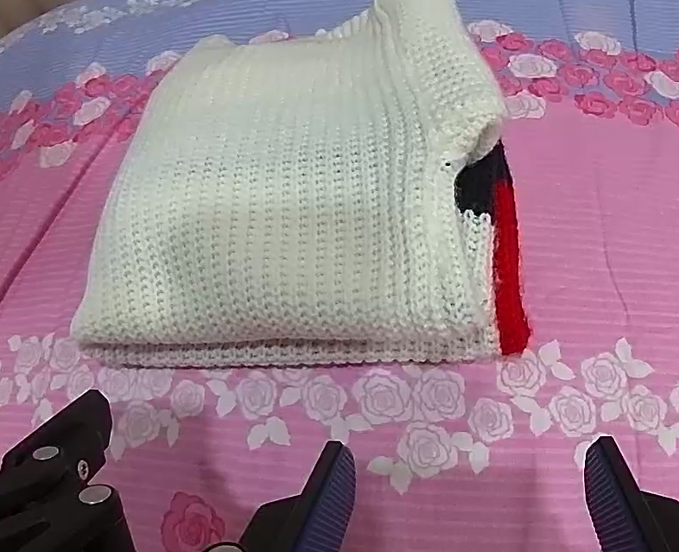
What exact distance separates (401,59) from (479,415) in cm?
18.5

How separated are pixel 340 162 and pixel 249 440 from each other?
0.133m

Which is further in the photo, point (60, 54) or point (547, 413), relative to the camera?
point (60, 54)

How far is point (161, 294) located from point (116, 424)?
7.5 centimetres

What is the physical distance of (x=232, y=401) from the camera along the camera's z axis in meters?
0.253

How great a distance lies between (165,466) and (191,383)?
44 mm

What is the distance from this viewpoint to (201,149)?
0.266 m

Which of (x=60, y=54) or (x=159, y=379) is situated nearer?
(x=159, y=379)

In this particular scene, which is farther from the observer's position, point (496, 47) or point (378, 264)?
point (496, 47)

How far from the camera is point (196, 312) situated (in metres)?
0.244

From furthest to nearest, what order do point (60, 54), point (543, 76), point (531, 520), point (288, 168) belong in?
point (60, 54), point (543, 76), point (288, 168), point (531, 520)

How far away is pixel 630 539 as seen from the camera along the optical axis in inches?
3.00

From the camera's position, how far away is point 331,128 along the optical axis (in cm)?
25.2

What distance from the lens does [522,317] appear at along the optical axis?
22.8cm

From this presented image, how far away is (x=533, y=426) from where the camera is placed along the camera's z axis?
0.710ft

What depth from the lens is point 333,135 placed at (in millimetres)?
249

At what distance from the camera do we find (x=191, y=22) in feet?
1.644

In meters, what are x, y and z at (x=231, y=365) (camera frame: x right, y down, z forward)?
(-0.056, 0.044, 0.265)

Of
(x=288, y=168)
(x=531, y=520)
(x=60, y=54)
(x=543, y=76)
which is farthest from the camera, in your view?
(x=60, y=54)

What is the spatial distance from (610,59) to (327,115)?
26.1 cm

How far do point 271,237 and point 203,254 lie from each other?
0.113 feet

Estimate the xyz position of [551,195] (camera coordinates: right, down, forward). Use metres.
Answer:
(0.121, -0.048, 0.292)

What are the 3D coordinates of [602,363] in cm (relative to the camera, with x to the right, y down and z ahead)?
(12.2, 4.0, 22.7)
